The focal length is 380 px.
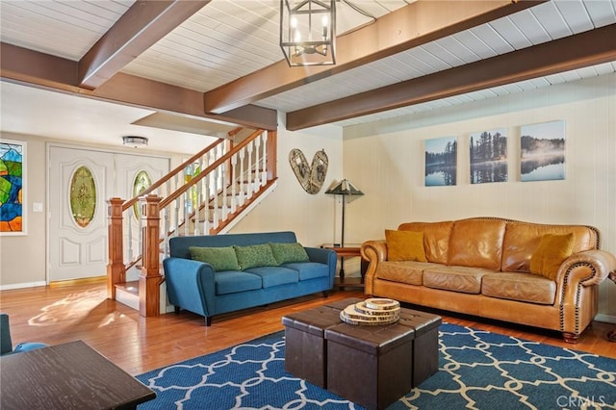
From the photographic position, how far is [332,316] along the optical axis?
103 inches

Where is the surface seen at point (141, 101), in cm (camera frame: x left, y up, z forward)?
(172, 106, 386)

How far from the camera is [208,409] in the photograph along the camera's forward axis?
210 cm

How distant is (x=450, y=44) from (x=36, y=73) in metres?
3.51

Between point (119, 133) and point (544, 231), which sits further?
point (119, 133)

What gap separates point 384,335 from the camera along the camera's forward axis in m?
2.21

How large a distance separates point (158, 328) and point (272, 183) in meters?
2.43

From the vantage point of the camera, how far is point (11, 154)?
5660mm

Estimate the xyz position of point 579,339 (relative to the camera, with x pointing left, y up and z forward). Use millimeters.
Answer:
(-2397, -1184, 3307)

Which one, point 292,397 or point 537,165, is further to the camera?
point 537,165

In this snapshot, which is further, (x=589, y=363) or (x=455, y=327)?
(x=455, y=327)

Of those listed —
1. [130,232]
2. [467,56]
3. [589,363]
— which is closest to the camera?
[589,363]

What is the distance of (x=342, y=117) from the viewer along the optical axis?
15.6 feet

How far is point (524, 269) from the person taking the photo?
12.9 feet

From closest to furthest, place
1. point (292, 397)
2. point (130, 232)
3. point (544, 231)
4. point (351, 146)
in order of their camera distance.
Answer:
point (292, 397) → point (544, 231) → point (130, 232) → point (351, 146)

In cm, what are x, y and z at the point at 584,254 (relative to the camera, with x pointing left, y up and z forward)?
(-240, -43, 325)

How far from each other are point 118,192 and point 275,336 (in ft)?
15.6

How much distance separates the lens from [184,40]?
3.03 m

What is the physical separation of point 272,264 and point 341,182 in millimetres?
1969

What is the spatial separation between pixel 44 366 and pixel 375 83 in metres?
3.76

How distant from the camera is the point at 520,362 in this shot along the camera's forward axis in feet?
9.10

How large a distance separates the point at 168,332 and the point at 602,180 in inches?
178

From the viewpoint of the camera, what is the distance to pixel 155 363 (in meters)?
2.76
